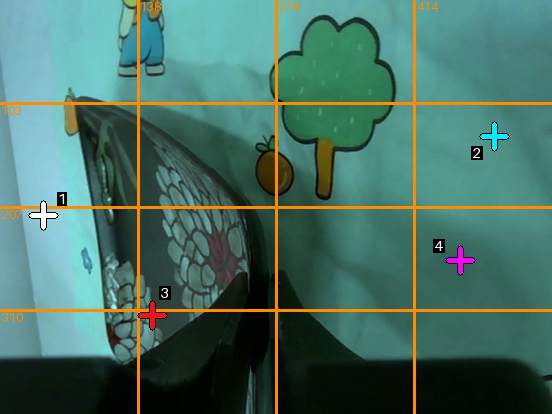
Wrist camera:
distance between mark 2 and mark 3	0.217m.
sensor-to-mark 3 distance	0.261m.
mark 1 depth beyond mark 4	0.411m.
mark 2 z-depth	0.110m.
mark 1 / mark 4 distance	0.535m.
